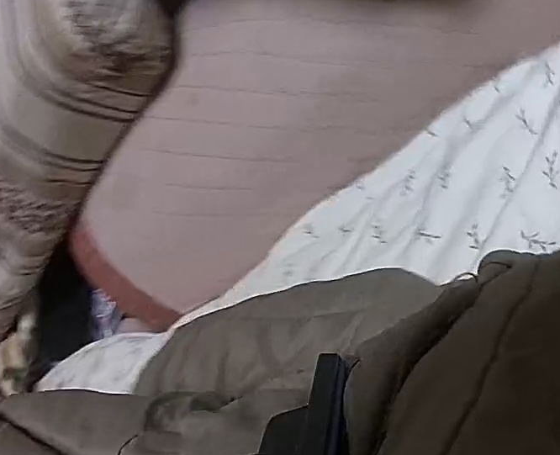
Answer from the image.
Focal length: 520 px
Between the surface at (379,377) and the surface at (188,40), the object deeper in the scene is the surface at (188,40).
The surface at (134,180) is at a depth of 58.8 centimeters.
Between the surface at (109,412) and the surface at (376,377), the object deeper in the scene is the surface at (109,412).
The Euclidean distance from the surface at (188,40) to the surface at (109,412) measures 40.7 centimeters.
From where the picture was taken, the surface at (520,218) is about 31.1 centimeters away.
